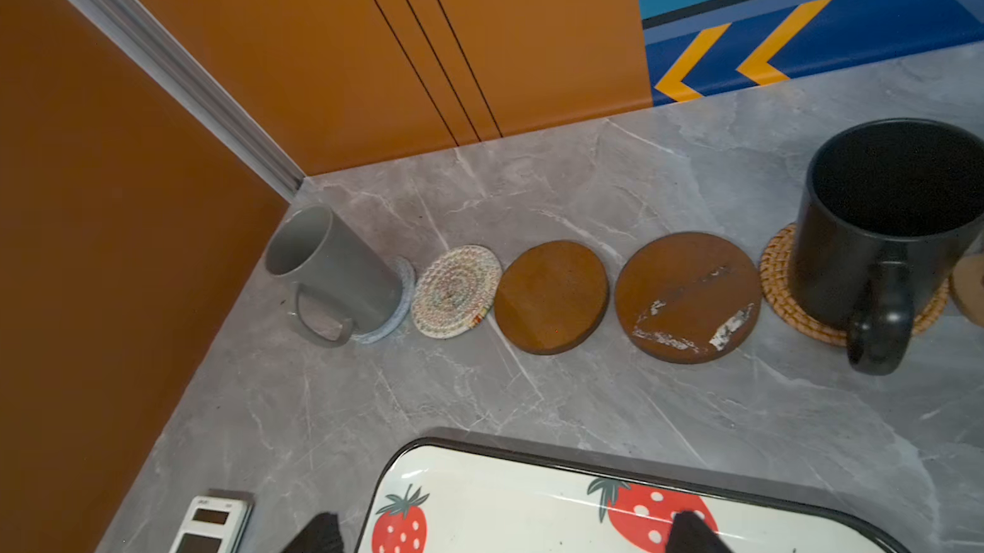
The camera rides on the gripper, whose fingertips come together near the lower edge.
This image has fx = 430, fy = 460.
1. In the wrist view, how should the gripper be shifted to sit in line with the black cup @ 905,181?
right: 0.241 m, then up: 0.028 m
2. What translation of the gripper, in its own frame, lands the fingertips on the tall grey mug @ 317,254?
left: 0.167 m, then down: 0.055 m, then forward: 0.289 m
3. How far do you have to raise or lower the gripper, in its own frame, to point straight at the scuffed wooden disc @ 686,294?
down: 0.066 m
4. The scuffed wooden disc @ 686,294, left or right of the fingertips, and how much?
right: 0.143 m
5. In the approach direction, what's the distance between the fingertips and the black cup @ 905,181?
0.192 m
